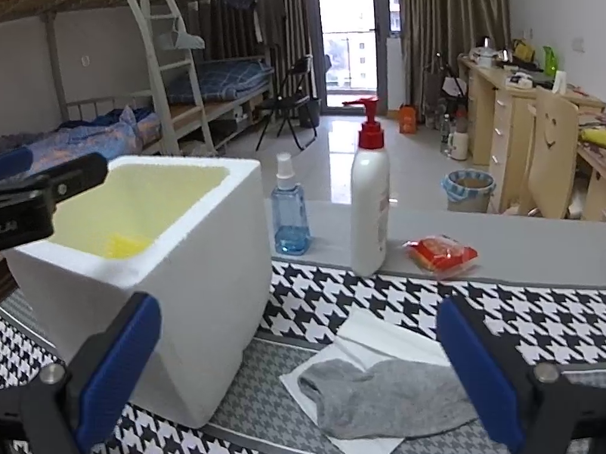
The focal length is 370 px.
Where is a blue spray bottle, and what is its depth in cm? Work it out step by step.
Pixel: (290, 217)
Endpoints: (285, 152), (293, 256)
Span in the image = sqrt((293 - 285)**2 + (256 - 152)**2) = 104 px
Physical span ~ 13.4 cm
Depth = focal length * physical span / span in the image = 370 * 13.4 / 104 = 47.7 cm
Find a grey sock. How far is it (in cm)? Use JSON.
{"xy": [381, 392], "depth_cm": 25.0}
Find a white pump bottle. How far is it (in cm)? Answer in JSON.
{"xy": [370, 196], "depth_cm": 36.5}
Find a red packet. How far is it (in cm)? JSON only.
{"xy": [441, 252], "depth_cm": 39.7}
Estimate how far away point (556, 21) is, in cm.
180.3
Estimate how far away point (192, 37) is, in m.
1.921
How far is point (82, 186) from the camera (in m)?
0.159
